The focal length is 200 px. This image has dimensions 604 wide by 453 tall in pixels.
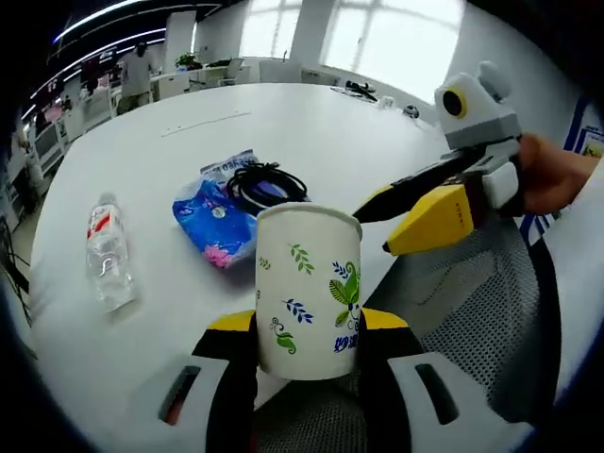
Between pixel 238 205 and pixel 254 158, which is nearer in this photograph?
pixel 238 205

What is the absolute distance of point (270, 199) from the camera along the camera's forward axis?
245 millimetres

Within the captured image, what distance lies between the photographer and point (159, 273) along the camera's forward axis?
175mm

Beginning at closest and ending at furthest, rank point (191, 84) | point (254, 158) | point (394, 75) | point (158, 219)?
point (158, 219), point (254, 158), point (394, 75), point (191, 84)

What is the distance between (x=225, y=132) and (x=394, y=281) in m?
0.47

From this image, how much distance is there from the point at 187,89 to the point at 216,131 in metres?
3.10

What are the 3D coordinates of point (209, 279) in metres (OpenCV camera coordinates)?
(-0.105, 0.059, 0.188)

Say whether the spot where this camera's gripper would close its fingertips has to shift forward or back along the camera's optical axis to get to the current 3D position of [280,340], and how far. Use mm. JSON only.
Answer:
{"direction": "back", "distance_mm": 47}

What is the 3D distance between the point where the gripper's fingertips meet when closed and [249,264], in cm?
10.7

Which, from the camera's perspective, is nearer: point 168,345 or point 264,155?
point 168,345

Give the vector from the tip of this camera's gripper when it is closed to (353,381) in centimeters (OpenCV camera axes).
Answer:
(4.5, 9.9, 1.8)

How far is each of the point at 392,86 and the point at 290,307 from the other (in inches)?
105.76

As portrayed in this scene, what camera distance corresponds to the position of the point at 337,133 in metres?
0.53

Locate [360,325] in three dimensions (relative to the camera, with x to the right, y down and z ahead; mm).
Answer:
(27, 53, 93)

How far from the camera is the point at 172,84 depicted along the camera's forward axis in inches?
73.63

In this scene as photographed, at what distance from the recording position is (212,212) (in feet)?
0.72

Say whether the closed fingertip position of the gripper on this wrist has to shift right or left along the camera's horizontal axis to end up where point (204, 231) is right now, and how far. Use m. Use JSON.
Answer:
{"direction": "left", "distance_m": 0.109}

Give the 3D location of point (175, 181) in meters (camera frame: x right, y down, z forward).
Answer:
(-0.225, -0.073, 0.277)

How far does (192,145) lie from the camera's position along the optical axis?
361 mm

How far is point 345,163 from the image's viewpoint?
40.9 cm

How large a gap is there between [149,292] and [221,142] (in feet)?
1.12

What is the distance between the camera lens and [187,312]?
0.517ft

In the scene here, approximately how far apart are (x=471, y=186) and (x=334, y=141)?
1.523ft

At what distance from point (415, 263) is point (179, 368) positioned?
0.878 feet

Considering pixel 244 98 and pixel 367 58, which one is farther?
pixel 367 58

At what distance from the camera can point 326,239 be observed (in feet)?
0.30

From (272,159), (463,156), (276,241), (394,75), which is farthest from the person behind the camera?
(394,75)
